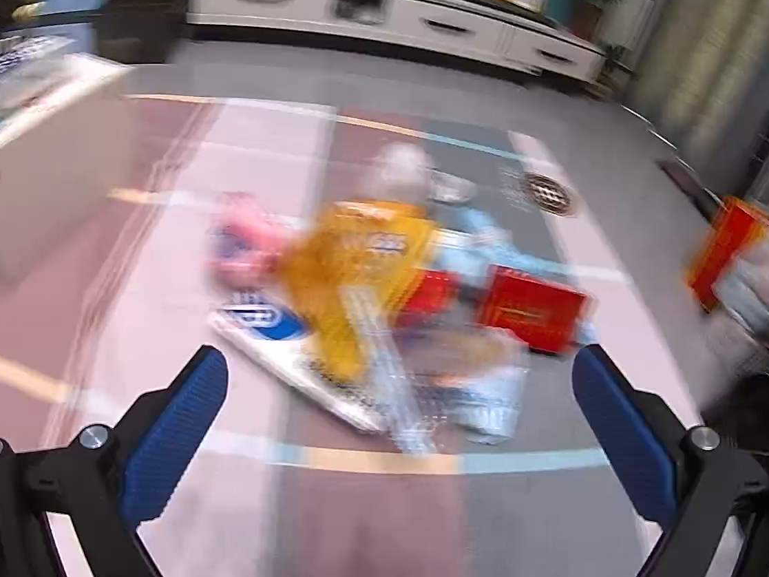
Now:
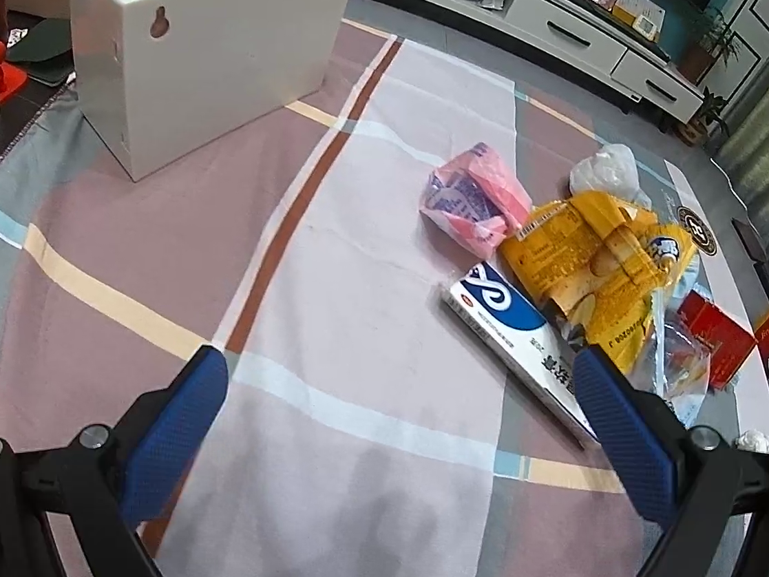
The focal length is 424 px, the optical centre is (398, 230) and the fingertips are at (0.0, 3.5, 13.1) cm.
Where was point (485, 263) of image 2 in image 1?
[260, 290]
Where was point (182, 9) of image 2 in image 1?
[3, 160]
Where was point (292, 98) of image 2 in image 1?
[110, 187]
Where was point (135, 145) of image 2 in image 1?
[6, 258]
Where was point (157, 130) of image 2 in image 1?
[22, 243]
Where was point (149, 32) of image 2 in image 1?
out of view
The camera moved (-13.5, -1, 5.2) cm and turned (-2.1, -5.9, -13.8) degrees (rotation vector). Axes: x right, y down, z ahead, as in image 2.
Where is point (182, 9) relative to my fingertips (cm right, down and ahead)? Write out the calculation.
In image 1: (3, 160)
Lens distortion: too large to triangulate
Depth by eye ≈ 16.9 cm
Right of the camera ≈ -10.7 cm
Down from the camera ≈ -10.9 cm
Offset = (right, down, depth) − fingertips = (-10.7, -10.9, 16.9) − (0.0, 3.5, 13.1) = (-10.7, -14.4, 3.8) cm
Between the fingers? no
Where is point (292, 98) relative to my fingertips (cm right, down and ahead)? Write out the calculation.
In image 1: (110, 187)
Lens distortion: too large to triangulate
Depth by eye ≈ 31.2 cm
Right of the camera ≈ -8.3 cm
Down from the camera ≈ -10.3 cm
Offset = (right, down, depth) − fingertips = (-8.3, -10.3, 31.2) − (0.0, 3.5, 13.1) = (-8.3, -13.8, 18.1) cm
Between the fingers? no
